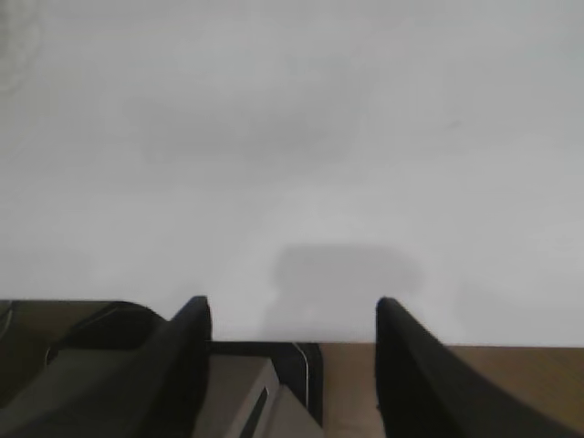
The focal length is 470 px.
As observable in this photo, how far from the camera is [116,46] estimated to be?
0.29 metres

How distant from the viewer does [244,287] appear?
0.27m

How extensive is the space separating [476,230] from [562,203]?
46 millimetres

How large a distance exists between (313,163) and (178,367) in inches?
7.47

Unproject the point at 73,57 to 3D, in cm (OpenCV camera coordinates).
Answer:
(-13.6, -9.4, 29.1)

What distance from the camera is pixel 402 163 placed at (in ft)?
0.86

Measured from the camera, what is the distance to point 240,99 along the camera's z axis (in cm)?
27.7

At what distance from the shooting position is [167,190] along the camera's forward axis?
0.914 ft

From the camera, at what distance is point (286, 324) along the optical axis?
264 millimetres

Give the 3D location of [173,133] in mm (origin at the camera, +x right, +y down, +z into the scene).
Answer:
(-72, -45, 280)

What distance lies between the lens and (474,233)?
0.836 ft

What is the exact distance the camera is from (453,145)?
26.0 centimetres

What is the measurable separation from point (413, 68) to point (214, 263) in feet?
0.52

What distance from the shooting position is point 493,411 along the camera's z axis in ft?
0.24

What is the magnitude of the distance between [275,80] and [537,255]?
0.17 m

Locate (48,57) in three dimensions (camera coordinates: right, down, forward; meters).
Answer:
(-0.153, -0.094, 0.293)

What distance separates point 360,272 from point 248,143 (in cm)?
9.9

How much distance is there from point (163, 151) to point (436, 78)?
6.43 inches
